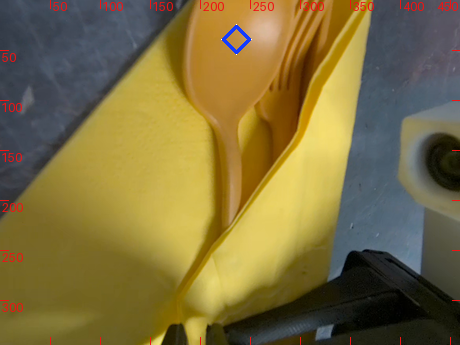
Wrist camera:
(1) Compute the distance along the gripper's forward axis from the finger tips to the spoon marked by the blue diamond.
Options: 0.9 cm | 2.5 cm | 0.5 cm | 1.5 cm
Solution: 2.5 cm
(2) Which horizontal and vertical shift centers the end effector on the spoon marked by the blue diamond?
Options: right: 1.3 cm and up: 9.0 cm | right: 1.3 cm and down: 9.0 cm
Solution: right: 1.3 cm and up: 9.0 cm
